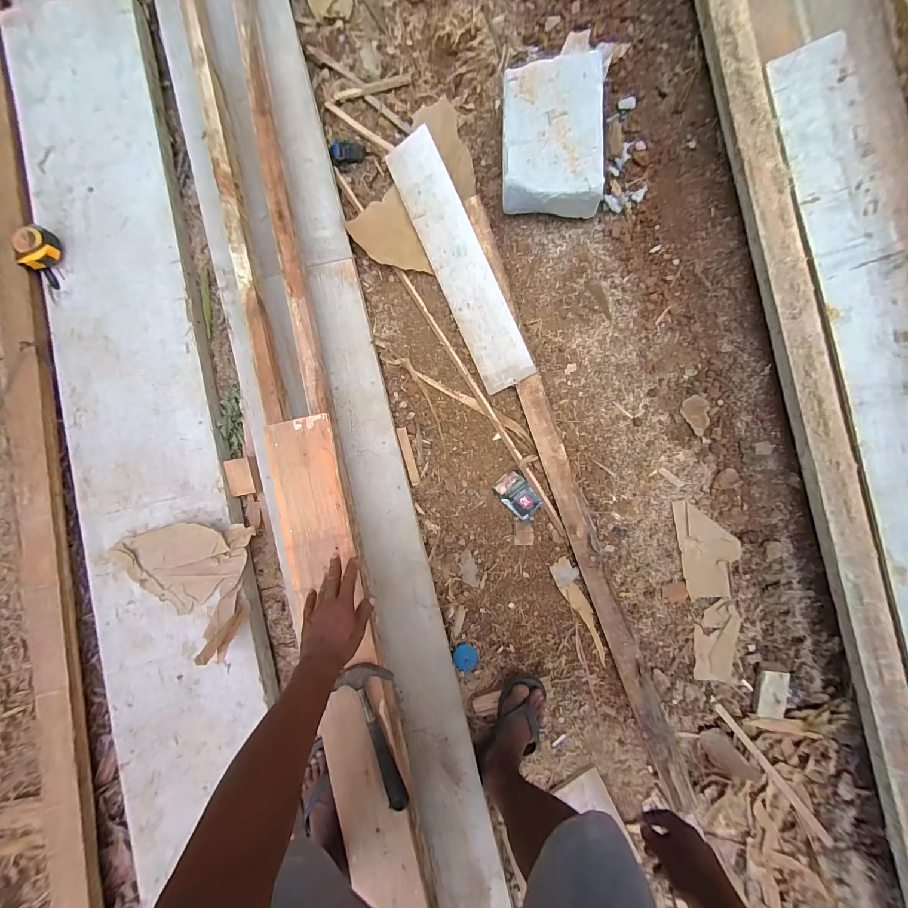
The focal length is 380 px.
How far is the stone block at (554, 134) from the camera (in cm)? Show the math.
Endpoints: (562, 53), (564, 218)
Physical span ≈ 34.7 cm
Span in the image = √((564 − 562)² + (218 − 53)²) = 165 px
Distance from the camera = focal length × physical span ÷ span in the image = 380 × 34.7 ÷ 165 = 79.9 cm
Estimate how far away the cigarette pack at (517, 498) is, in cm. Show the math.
Endpoints: (501, 476), (534, 515)
Physical span ≈ 11.8 cm
Span in the image = √((534 − 501)² + (515 − 476)²) = 51 px
Distance from the camera = focal length × physical span ÷ span in the image = 380 × 11.8 ÷ 51 = 87.9 cm
